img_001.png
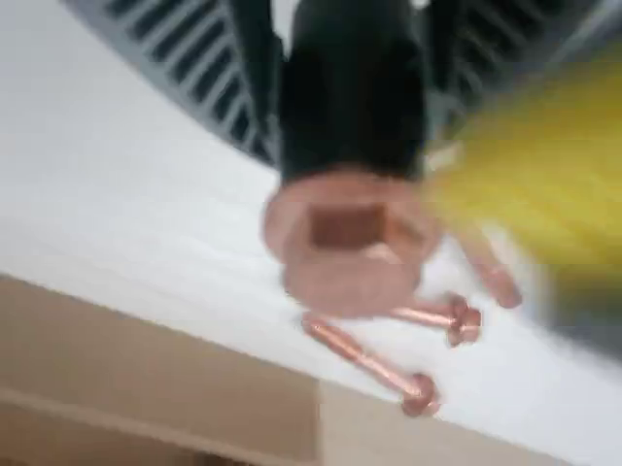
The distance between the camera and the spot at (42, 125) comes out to 25 cm.
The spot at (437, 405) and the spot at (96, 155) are 23 cm apart.
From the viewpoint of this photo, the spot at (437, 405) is 22 cm away.
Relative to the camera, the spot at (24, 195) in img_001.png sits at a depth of 26 cm.
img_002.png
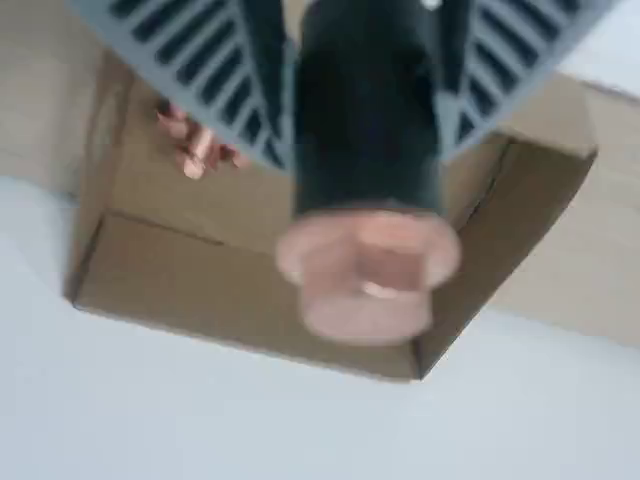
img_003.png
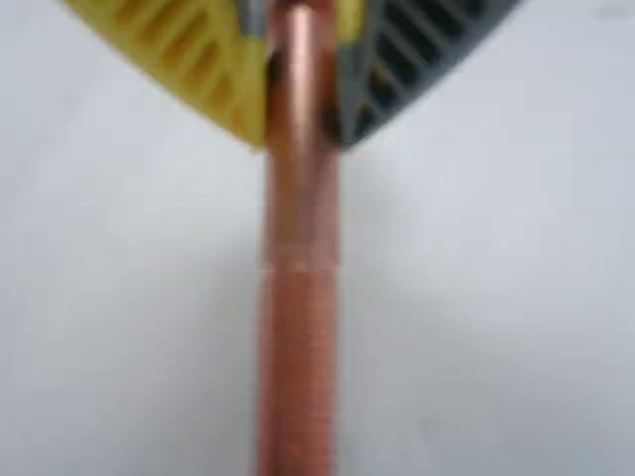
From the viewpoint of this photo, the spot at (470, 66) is 13 cm away.
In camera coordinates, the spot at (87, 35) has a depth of 16 cm.
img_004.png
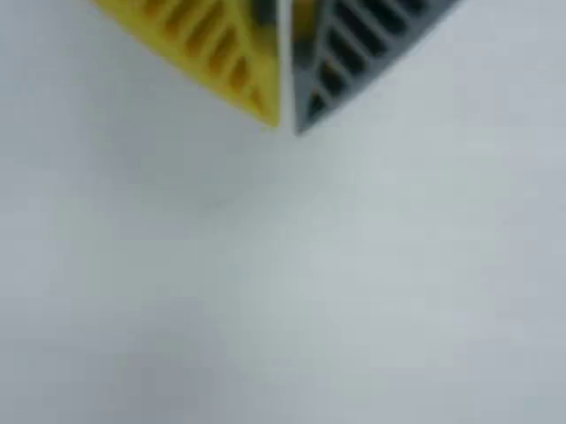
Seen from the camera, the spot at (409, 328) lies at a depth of 20 cm.
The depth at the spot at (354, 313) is 20 cm.
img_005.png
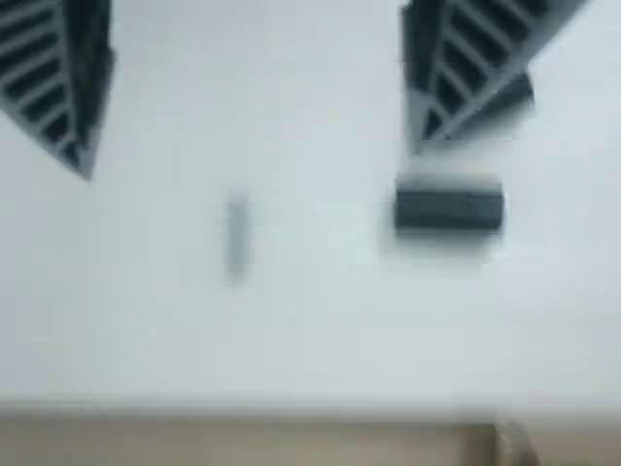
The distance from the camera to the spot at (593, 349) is 26 cm.
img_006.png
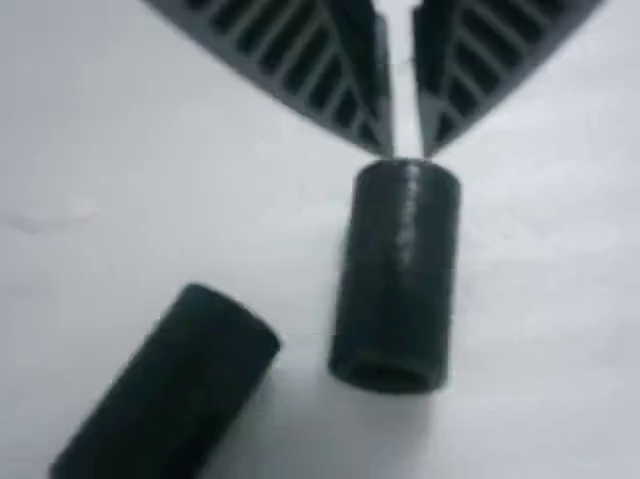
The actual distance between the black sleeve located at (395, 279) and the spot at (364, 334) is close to 2 cm.
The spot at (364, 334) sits 16 cm from the camera.
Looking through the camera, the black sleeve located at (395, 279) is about 15 cm away.
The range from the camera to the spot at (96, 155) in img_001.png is 26 cm.
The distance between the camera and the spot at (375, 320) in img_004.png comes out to 20 cm.
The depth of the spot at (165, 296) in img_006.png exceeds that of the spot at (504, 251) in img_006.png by 3 cm.
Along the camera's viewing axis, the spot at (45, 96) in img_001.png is 25 cm out.
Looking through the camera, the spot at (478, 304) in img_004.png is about 20 cm away.
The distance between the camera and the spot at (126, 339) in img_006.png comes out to 21 cm.
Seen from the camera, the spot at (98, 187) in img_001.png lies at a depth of 26 cm.
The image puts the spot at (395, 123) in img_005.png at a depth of 30 cm.
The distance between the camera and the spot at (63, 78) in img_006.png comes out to 18 cm.
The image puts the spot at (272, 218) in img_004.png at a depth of 20 cm.
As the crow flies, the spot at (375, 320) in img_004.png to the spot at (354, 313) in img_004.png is 1 cm.
